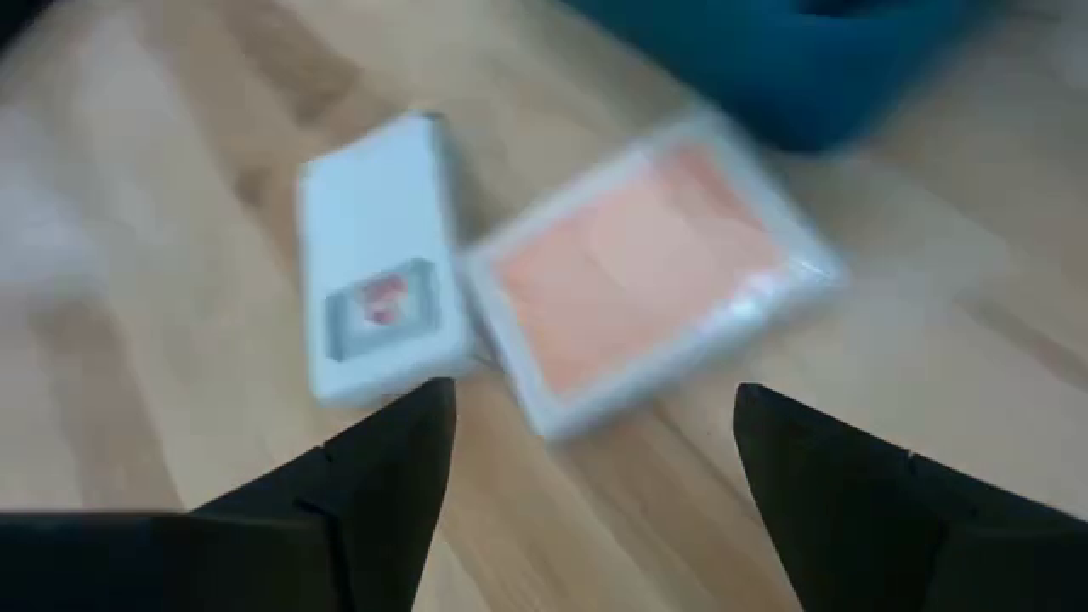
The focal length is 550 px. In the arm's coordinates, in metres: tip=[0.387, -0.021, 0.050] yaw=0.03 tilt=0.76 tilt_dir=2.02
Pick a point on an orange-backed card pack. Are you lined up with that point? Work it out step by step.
Orange-backed card pack: at (648, 266)
Where the gripper would land if lowered vertically: (656, 432)
Offset right in the picture: about 0.003 m
Offset up in the picture: about 0.045 m
Picture right, in the arm's axes = (cos(yaw), sin(yaw)) = (cos(0.03), sin(0.03)) = (1.000, 0.030)
Picture up, in the arm's axes = (-sin(yaw), cos(yaw)) = (-0.030, 1.000)
Move = offset right * picture right + offset up * picture up = 0.003 * (1.000, 0.030) + 0.045 * (-0.030, 1.000) = (0.002, 0.045) m
Target = tip + move = (0.387, -0.021) + (0.002, 0.045) = (0.389, 0.024) m
Length of the move = sqrt(0.002^2 + 0.045^2) = 0.045 m
Lined up (within 0.02 m)? 0.045 >= 0.02, so no
